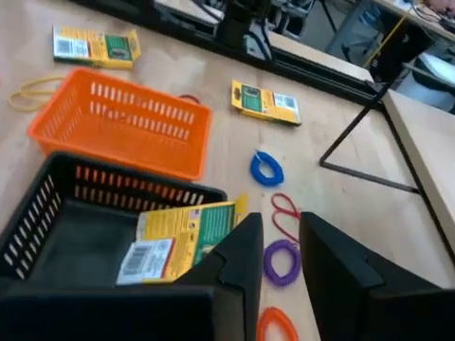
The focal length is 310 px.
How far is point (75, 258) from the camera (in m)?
0.258
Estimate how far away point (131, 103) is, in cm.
35.5
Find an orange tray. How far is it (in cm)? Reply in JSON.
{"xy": [110, 119], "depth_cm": 36.6}
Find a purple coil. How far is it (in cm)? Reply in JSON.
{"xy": [281, 244], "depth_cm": 34.6}
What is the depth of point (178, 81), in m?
0.471
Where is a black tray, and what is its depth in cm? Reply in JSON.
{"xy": [65, 240], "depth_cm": 26.4}
